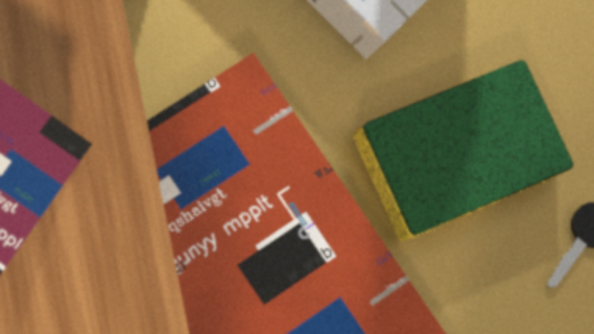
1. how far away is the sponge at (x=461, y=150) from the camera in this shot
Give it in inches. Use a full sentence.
The sponge at (x=461, y=150) appears at a camera distance of 39.6 inches.
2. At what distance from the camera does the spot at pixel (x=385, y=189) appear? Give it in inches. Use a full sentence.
The camera's distance to the spot at pixel (x=385, y=189) comes out to 39.5 inches.
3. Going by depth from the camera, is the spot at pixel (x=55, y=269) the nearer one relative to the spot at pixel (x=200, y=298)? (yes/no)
yes
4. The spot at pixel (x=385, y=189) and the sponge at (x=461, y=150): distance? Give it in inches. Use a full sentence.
The Euclidean distance from the spot at pixel (x=385, y=189) to the sponge at (x=461, y=150) measures 1.8 inches.
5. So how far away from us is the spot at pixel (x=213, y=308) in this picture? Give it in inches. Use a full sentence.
The distance between the lens and the spot at pixel (x=213, y=308) is 37.8 inches.
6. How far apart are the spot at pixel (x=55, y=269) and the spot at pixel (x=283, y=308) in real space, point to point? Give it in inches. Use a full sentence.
The direct distance between the spot at pixel (x=55, y=269) and the spot at pixel (x=283, y=308) works out to 14.4 inches.
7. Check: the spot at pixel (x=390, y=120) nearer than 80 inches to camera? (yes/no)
yes
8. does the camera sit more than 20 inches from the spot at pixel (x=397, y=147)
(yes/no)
yes
